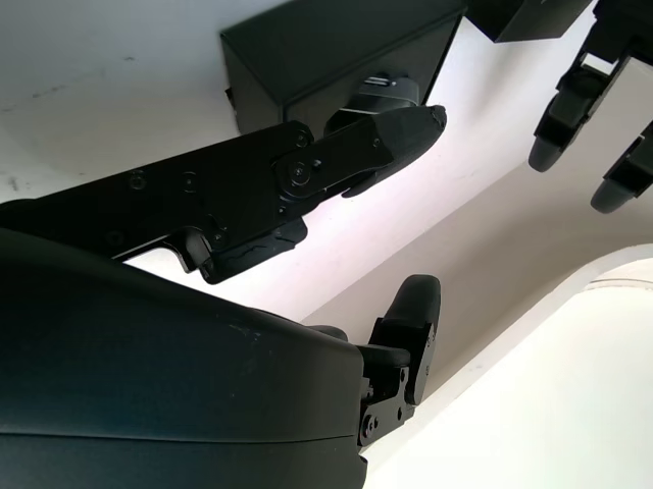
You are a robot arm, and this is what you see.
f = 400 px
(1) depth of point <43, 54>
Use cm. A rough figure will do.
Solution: 11cm
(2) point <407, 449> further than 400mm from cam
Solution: Yes
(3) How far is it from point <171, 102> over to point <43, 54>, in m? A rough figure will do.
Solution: 0.04m
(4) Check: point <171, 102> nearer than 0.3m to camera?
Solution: Yes
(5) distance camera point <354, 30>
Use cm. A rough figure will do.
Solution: 14cm
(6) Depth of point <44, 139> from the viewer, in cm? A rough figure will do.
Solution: 13cm
